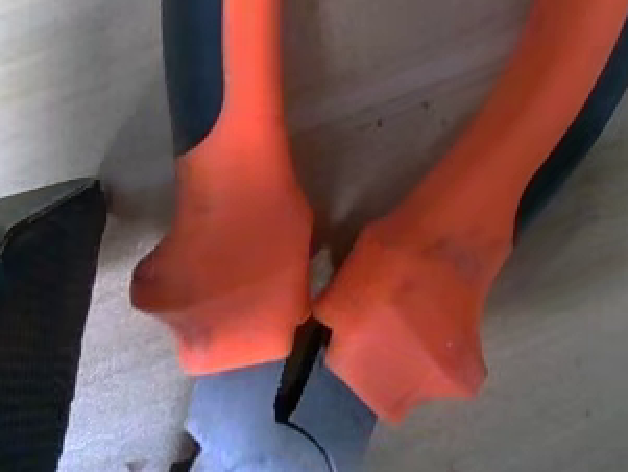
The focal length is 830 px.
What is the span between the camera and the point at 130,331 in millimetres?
106

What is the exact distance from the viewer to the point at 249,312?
0.310 feet

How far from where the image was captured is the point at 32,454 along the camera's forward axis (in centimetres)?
7.8

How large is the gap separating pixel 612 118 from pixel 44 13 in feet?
0.241

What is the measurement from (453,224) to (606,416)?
1.63 inches

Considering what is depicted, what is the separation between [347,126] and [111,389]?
0.147ft

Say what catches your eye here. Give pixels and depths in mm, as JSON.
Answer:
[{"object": "orange-and-black-handled pliers", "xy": [505, 130], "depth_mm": 95}]

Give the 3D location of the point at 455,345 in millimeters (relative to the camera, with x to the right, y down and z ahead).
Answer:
(16, 12, 96)

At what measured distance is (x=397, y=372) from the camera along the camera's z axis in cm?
9.6

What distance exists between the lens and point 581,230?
0.108m

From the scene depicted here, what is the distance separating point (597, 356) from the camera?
0.371 ft

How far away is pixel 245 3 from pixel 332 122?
2.2 centimetres

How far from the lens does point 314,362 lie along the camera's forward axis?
97 millimetres

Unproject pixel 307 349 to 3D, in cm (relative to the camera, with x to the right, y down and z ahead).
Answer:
(-0.1, 1.3, 9.7)

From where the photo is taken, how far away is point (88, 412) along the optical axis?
0.107 m
